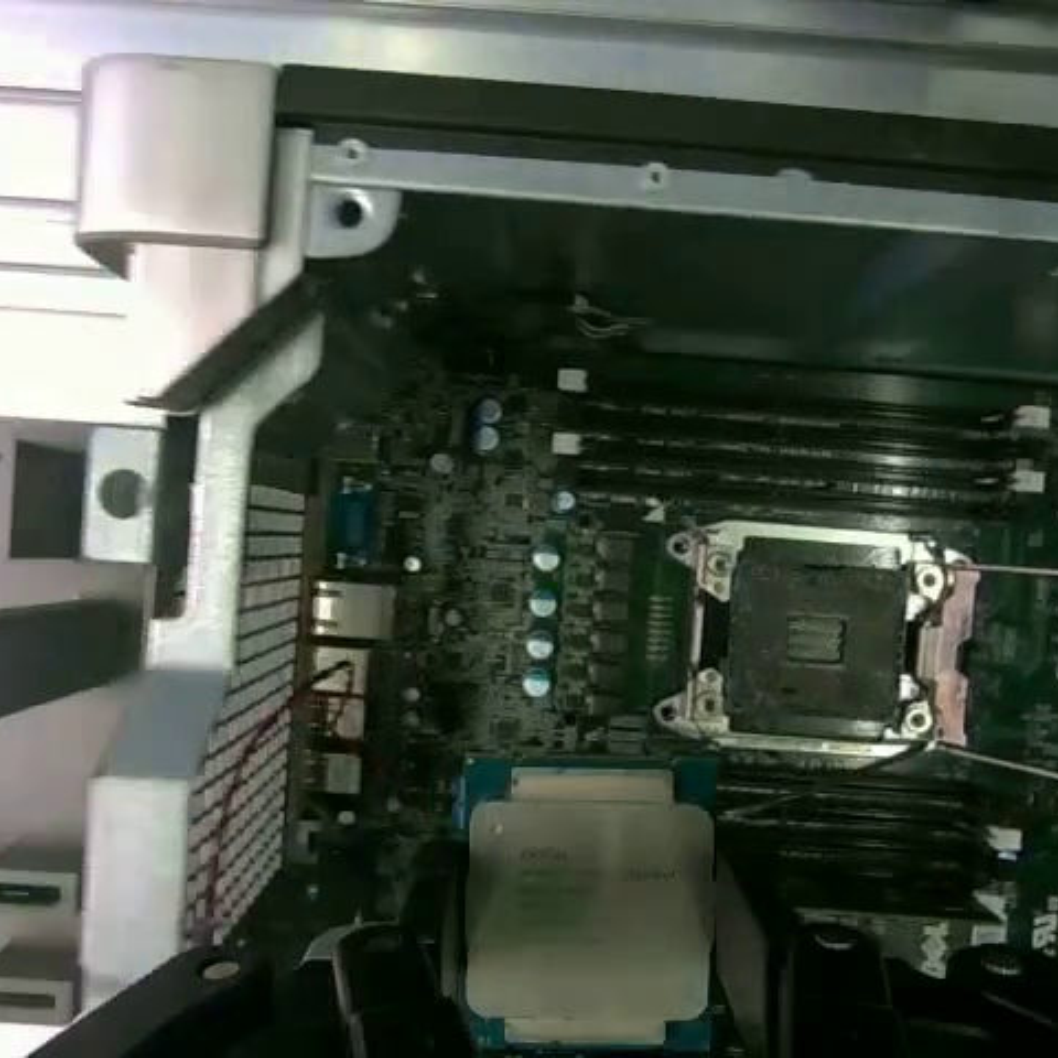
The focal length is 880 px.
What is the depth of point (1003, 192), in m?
0.14
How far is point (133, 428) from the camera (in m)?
0.30
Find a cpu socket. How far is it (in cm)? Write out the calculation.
Pixel: (810, 638)
Opposite edges: (694, 631), (955, 650)
Apparent span = sqrt((955 - 694)^2 + (650 - 631)^2) = 262 px
Real span: about 8.8 cm
Distance = focal length * real span / apparent span = 880 * 8.8 / 262 = 29.6 cm
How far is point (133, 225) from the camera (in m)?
0.14
